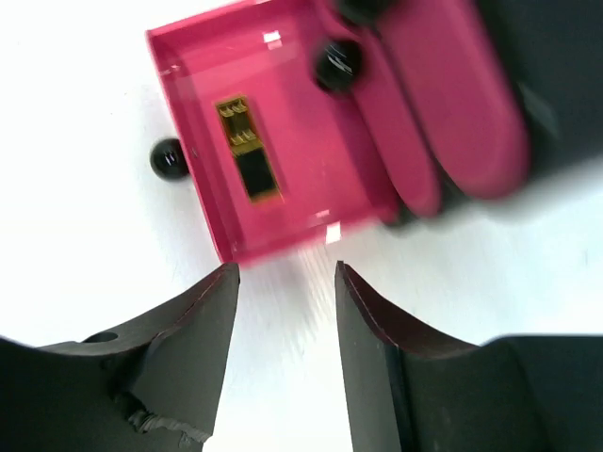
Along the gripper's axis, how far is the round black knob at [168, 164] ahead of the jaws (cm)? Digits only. 10.7
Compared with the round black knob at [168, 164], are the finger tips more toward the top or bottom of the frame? bottom
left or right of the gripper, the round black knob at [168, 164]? left
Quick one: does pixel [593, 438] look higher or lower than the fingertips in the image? lower
